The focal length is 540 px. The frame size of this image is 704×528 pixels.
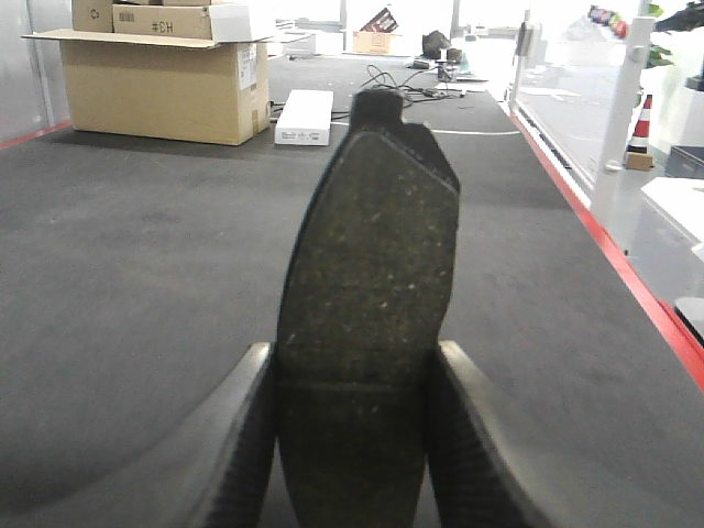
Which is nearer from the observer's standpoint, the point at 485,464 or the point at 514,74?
the point at 485,464

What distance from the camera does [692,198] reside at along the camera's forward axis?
1.983m

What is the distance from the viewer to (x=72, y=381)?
545mm

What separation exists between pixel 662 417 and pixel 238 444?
56.0cm

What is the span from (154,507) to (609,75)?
1171 mm

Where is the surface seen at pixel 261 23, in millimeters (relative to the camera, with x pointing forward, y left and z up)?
(1281, 209, 524)

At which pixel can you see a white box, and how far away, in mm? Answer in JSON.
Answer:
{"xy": [301, 116], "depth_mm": 1525}

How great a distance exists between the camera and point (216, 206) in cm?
99.2

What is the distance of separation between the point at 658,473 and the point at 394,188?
0.481m

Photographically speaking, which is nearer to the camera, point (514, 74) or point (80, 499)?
point (80, 499)

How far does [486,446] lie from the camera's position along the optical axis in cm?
8.3

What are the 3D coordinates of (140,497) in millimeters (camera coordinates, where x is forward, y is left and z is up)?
(68, 26, -31)

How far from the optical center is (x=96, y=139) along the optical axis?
139.3 cm

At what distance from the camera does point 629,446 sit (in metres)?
0.492

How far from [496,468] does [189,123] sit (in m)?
1.409

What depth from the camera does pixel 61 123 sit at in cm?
153.5

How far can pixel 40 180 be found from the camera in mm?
1078

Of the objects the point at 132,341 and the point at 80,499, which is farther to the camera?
the point at 132,341
